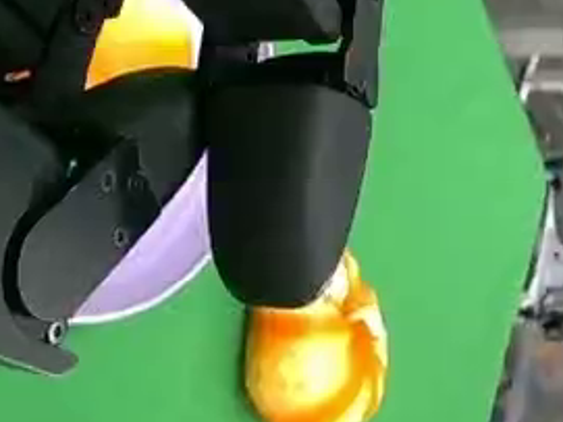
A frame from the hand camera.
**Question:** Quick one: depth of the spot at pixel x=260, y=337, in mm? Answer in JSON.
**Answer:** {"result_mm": 414}

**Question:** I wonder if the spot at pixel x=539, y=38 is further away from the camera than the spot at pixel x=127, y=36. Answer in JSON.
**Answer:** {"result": true}

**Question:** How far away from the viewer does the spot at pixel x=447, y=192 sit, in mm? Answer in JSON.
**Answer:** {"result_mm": 624}

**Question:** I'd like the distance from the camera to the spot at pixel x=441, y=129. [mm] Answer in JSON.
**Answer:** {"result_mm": 610}

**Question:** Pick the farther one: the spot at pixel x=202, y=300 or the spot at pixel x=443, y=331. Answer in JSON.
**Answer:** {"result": "spot at pixel x=443, y=331"}

